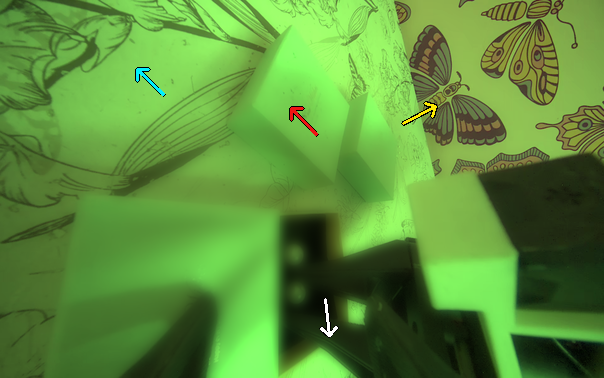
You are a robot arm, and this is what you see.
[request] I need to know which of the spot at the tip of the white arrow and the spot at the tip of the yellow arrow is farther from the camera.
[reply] spot at the tip of the yellow arrow
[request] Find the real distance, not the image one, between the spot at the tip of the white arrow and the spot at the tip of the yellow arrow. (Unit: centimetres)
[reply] 63.4
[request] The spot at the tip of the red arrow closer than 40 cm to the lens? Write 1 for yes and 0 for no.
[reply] 1
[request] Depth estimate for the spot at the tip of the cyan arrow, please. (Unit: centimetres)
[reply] 12.1
